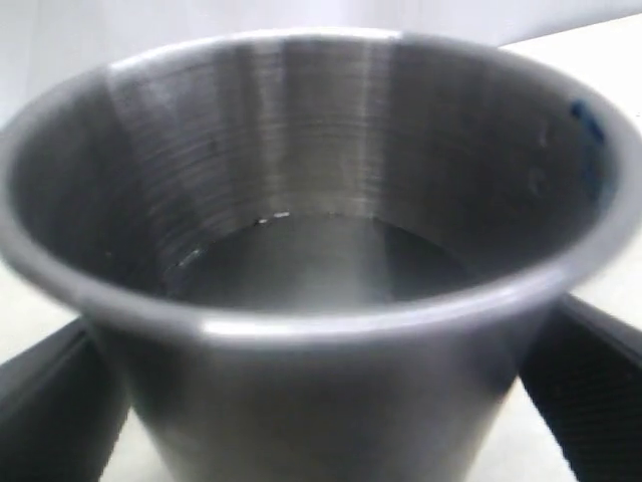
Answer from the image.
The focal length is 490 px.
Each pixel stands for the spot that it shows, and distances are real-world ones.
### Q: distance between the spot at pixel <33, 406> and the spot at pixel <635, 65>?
0.486 m

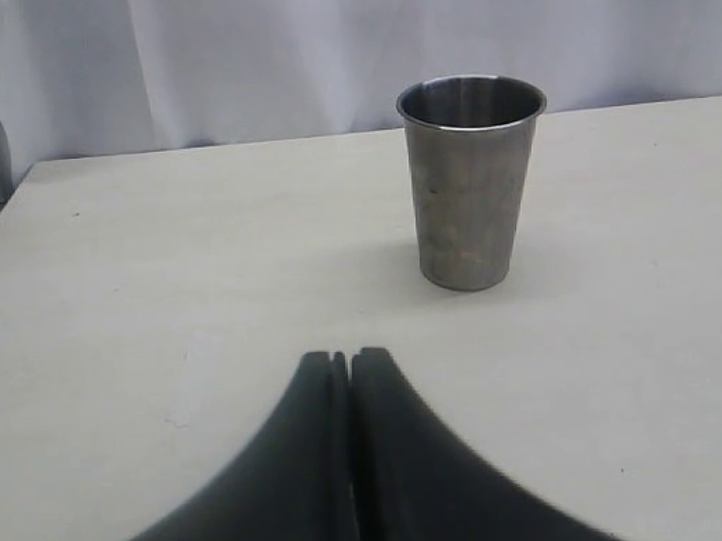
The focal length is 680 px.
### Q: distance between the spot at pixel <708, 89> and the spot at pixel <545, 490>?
0.561 m

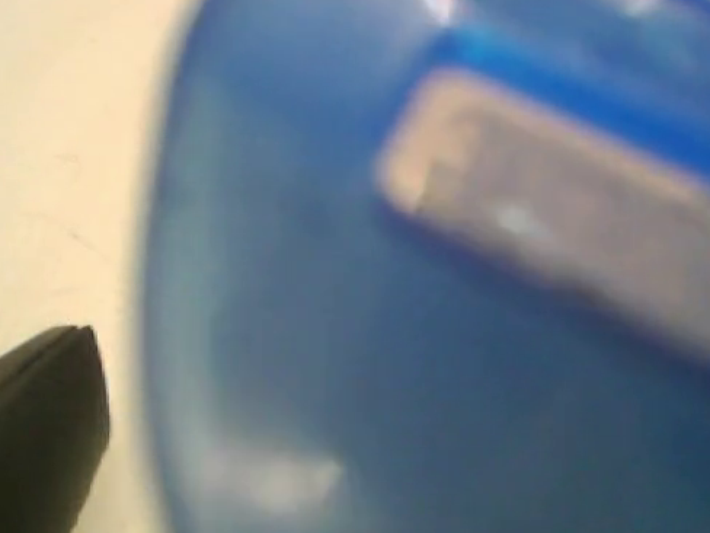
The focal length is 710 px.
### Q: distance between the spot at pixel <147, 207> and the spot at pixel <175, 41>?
0.113 m

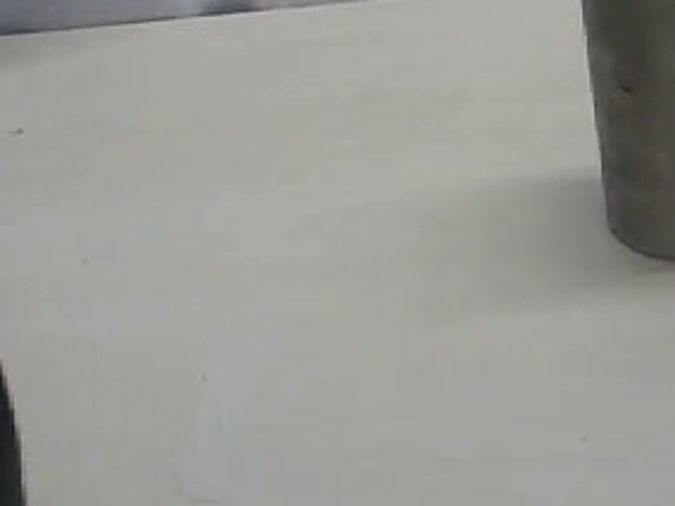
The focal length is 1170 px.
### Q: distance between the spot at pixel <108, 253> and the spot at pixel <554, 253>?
0.188 m

